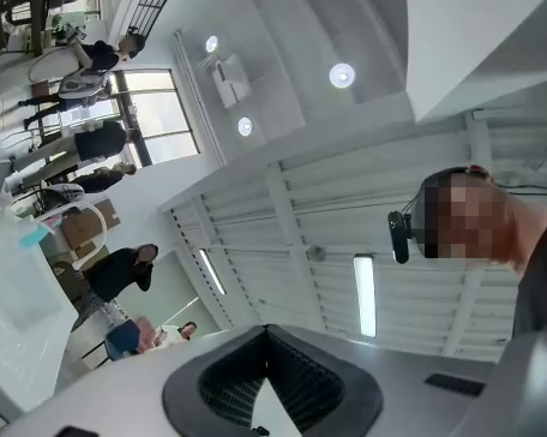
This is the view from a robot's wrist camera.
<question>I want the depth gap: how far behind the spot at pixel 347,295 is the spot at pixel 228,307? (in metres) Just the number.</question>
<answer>2.64</answer>
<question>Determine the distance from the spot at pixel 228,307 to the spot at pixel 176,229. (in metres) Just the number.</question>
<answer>2.71</answer>
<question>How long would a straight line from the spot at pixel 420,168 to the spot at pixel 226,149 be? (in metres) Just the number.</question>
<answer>5.26</answer>
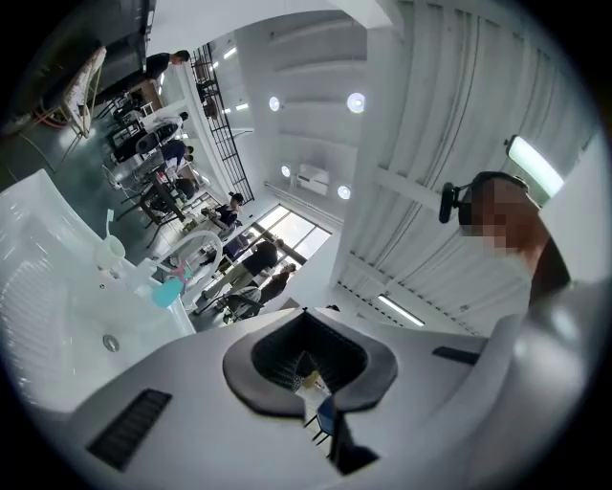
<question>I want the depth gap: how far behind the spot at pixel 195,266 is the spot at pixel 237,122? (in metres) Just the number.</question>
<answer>2.53</answer>
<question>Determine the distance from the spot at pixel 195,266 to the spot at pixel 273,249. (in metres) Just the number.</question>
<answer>2.39</answer>
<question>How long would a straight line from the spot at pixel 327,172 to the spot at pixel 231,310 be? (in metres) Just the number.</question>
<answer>5.12</answer>
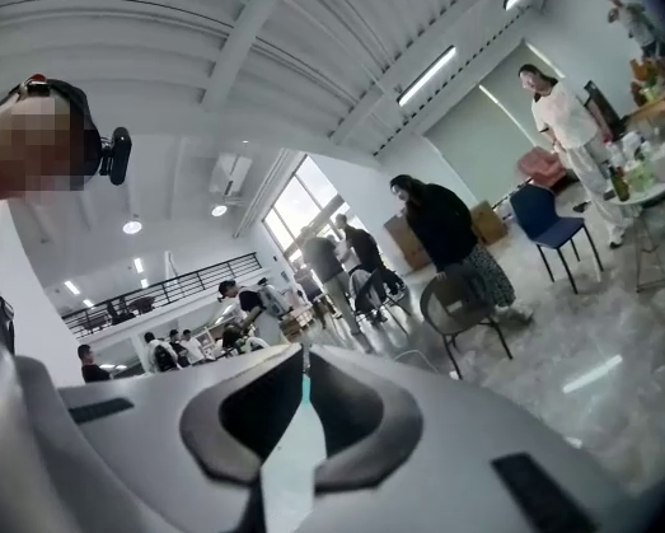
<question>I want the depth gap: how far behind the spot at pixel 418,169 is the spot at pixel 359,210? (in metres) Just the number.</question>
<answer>0.98</answer>
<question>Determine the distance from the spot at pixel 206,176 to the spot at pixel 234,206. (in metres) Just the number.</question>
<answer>1.85</answer>
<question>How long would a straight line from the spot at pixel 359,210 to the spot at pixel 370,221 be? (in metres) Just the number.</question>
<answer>0.41</answer>
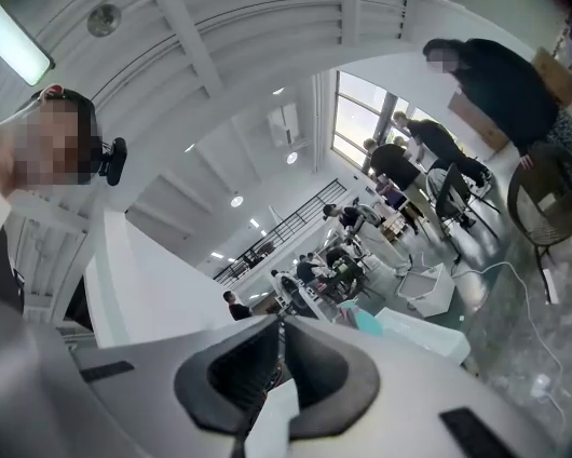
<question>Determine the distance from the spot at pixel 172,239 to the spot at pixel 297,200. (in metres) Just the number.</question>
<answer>5.88</answer>
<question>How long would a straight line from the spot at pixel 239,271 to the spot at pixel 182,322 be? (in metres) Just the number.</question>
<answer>4.89</answer>
